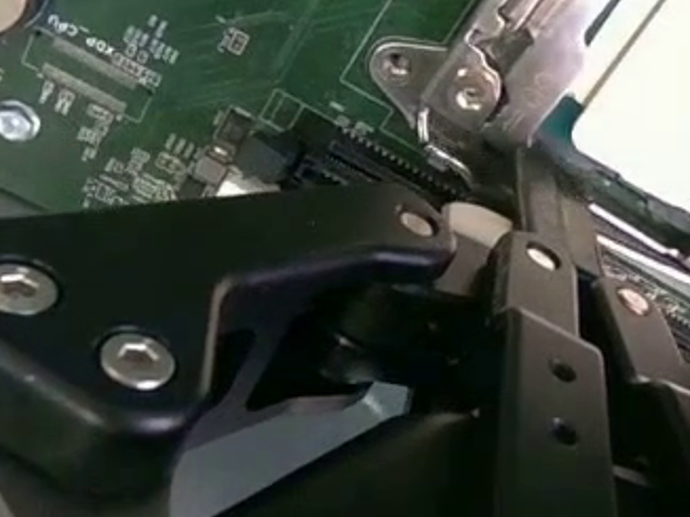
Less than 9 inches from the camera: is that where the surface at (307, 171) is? Yes
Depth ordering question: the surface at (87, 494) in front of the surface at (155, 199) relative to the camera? Yes
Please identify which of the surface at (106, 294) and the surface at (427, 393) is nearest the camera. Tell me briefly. The surface at (106, 294), by the look of it.
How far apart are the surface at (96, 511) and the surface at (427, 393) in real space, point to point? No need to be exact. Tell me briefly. Just about 2 inches.
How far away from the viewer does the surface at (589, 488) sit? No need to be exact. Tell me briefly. Roughly 3 inches.
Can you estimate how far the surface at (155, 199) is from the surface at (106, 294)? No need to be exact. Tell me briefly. ~4 inches
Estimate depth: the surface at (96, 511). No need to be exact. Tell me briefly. Around 3 inches.
